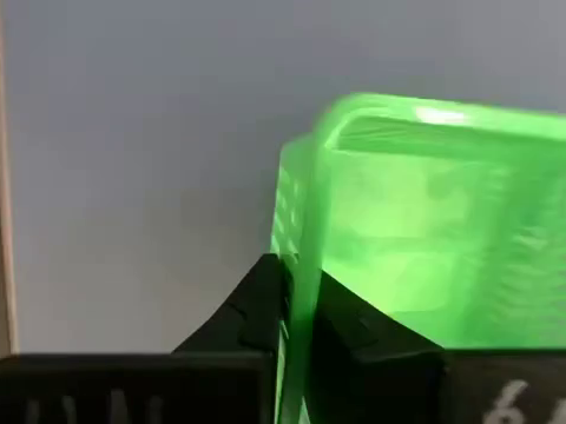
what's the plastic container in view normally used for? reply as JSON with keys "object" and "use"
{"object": "plastic basket", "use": "holding and carrying small items"}
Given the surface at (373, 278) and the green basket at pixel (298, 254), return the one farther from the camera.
the surface at (373, 278)
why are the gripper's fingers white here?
They aren't white, the fingers are black.
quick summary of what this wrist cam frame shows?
A black gripper has its jaws at the rim of a bright green plastic basket, over a plain grey surface.
